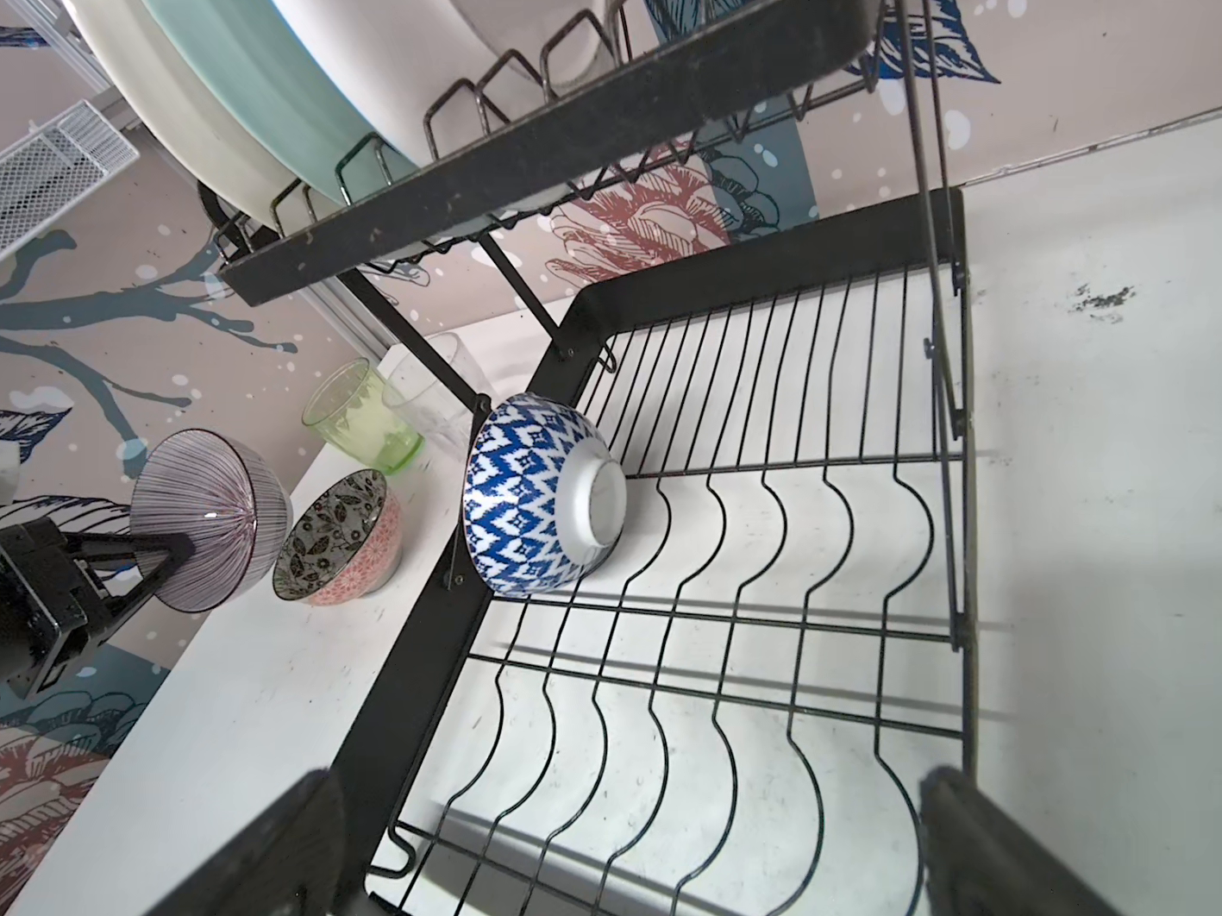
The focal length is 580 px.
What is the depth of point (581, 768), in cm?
30.4
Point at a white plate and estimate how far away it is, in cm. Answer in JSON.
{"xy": [401, 25], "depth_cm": 16.4}
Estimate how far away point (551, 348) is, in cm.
44.5
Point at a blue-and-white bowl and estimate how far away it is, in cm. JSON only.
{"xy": [544, 492], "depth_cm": 30.7}
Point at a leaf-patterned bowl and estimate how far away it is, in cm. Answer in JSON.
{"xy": [360, 556], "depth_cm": 43.8}
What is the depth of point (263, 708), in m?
0.479
